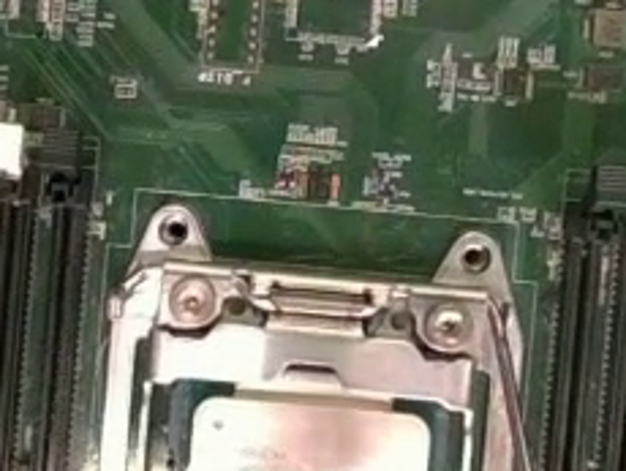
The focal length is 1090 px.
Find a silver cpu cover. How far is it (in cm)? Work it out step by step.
Pixel: (311, 404)
Endpoints: (105, 435), (509, 468)
Apparent span = √((509 - 105)² + (468 - 435)²) = 405 px
Real span ≈ 7.4 cm
Depth = focal length · real span / apparent span = 1090 · 7.4 / 405 = 19.9 cm
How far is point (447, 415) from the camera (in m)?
0.194
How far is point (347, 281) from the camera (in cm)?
19.6
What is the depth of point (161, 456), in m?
0.198
